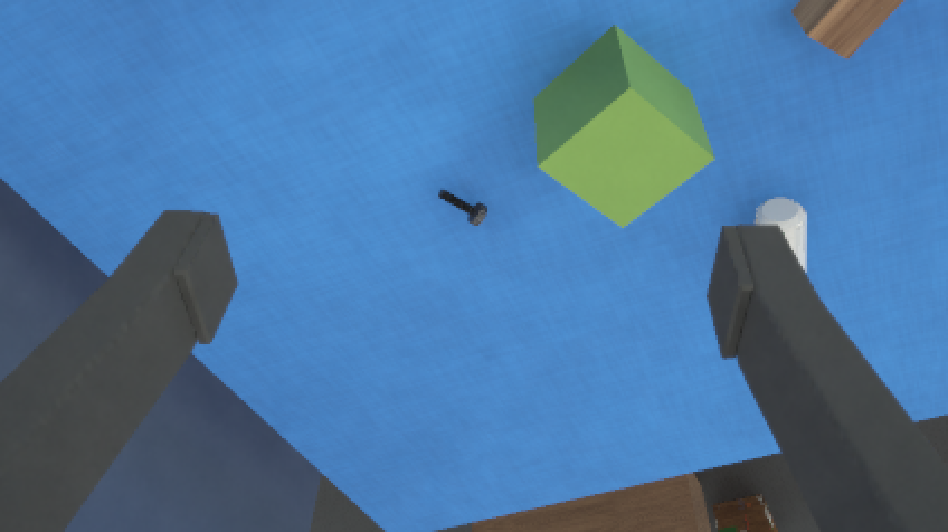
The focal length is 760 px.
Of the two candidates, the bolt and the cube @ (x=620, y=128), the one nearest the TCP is the cube.
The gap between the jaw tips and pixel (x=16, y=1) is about 30.2 cm.
